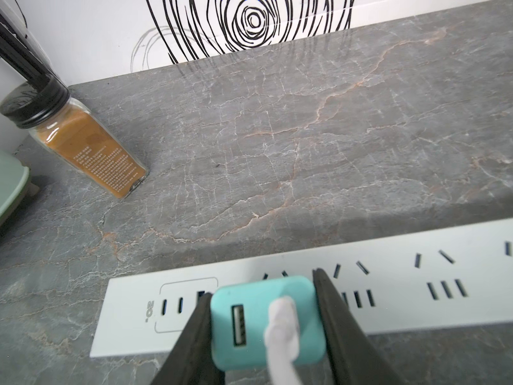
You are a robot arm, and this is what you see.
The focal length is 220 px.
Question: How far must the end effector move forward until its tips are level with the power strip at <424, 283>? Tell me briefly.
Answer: Looks like 23 mm.

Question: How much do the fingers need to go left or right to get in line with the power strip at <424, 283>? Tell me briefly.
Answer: Looks like 89 mm right.

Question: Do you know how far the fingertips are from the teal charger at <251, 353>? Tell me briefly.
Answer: Looks like 28 mm.

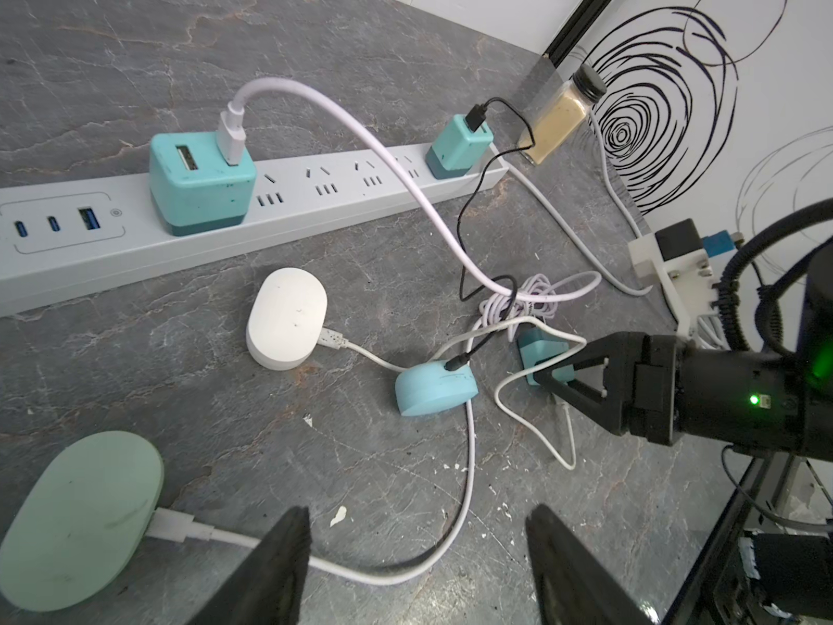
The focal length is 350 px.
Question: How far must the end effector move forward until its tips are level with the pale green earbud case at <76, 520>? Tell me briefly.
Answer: Looks like 25 mm.

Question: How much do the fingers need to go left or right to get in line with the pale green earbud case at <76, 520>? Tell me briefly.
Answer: Looks like 132 mm left.

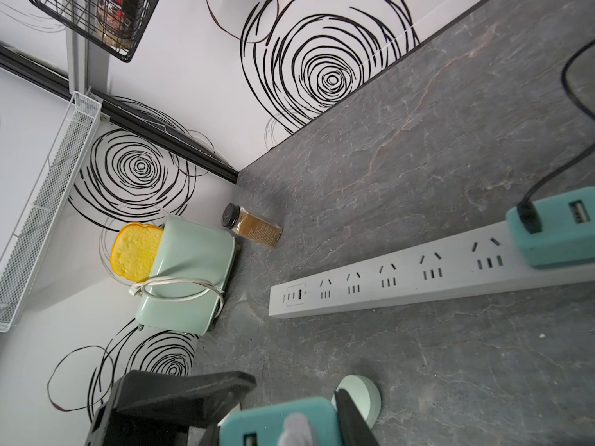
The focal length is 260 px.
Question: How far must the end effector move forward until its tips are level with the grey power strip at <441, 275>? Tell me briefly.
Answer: Looks like 132 mm.

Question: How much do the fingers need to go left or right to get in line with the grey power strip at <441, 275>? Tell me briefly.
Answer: Looks like 139 mm right.

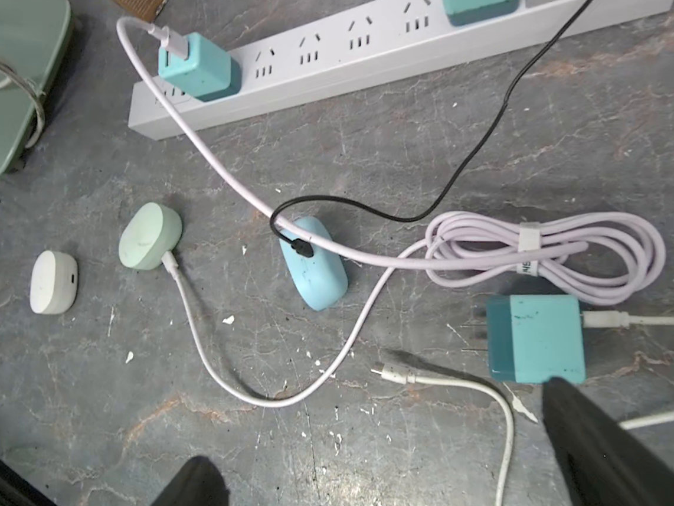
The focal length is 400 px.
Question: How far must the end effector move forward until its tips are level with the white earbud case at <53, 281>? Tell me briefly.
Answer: Looks like 270 mm.

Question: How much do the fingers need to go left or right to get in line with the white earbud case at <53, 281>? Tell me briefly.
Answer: Looks like 323 mm left.

